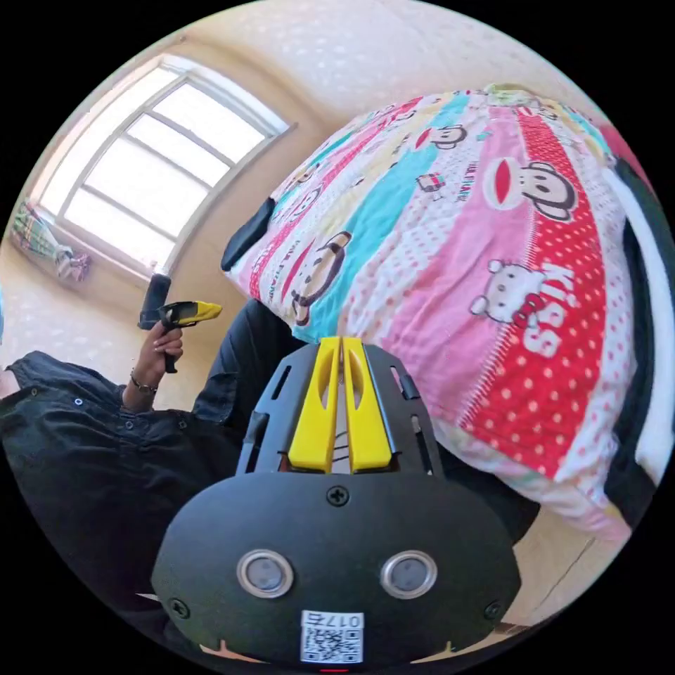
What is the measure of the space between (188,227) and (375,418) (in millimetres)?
1885

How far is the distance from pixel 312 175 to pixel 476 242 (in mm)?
896

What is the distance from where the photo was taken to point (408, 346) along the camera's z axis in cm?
20.7

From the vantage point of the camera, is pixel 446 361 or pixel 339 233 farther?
pixel 339 233

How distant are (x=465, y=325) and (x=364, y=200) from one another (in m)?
0.374

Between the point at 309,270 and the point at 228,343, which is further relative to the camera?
the point at 228,343

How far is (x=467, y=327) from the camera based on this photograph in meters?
0.169

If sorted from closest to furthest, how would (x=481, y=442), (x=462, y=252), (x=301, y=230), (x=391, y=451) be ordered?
(x=391, y=451), (x=481, y=442), (x=462, y=252), (x=301, y=230)

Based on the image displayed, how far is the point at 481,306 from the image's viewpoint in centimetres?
16.5

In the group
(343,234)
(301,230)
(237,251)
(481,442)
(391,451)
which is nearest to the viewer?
(391,451)

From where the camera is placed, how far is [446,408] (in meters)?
0.177

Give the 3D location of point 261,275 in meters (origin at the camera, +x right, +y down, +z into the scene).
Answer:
(-0.206, -0.196, 0.517)

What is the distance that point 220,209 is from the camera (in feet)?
3.894

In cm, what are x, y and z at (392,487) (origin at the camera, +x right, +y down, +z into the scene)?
(1.6, 4.0, 4.5)

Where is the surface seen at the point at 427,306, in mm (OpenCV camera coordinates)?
(104, -43, 204)

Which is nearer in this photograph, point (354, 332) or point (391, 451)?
point (391, 451)

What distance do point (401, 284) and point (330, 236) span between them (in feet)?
0.762

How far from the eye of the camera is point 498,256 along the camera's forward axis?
0.546ft

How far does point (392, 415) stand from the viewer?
0.238 feet

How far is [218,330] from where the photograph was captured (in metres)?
1.624

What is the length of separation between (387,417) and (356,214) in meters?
0.433

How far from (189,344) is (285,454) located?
187.4 centimetres

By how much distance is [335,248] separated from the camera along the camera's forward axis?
35.7 centimetres
